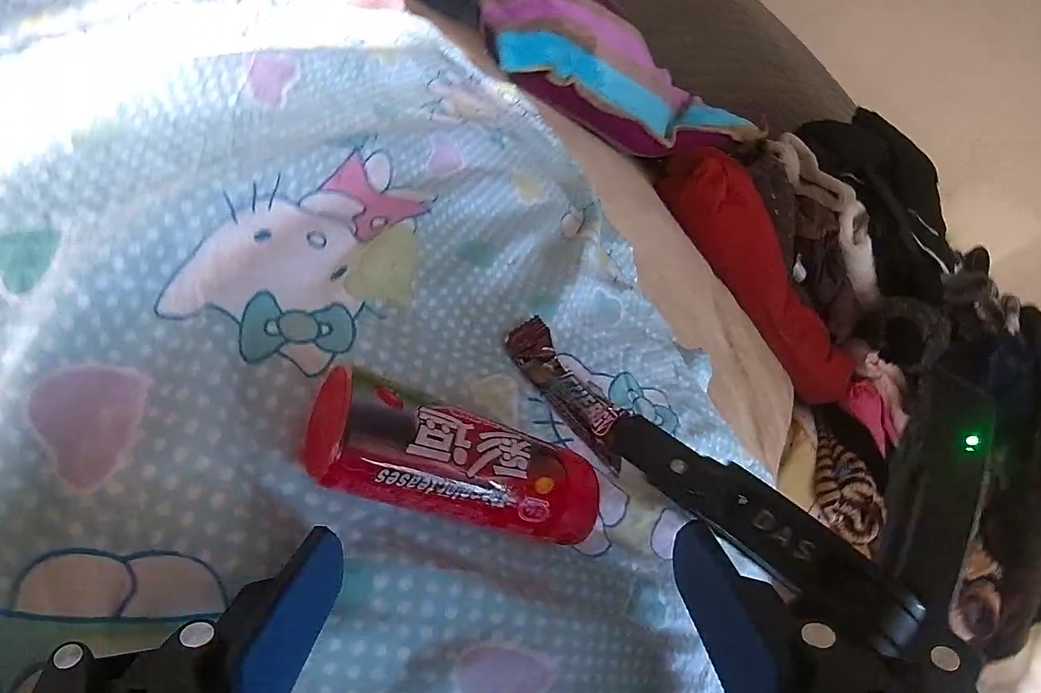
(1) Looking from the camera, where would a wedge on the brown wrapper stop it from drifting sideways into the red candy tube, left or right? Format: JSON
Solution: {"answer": "left"}
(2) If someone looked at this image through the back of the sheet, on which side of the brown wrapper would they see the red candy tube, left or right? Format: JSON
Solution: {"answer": "right"}
